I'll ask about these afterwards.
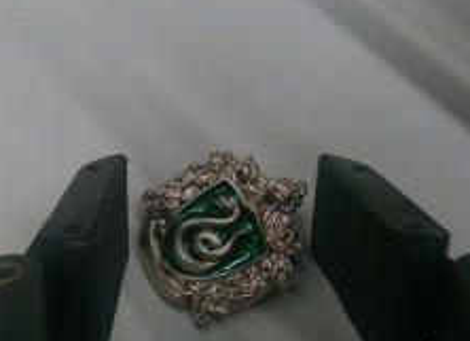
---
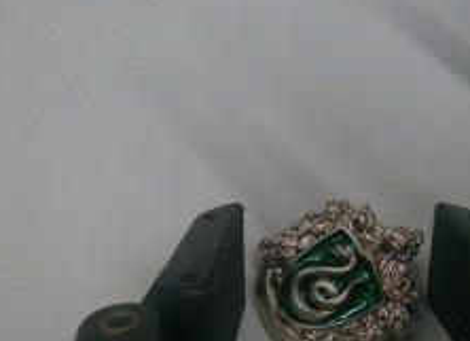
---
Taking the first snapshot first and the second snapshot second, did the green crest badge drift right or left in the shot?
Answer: right
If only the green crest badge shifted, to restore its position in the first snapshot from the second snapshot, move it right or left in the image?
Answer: left
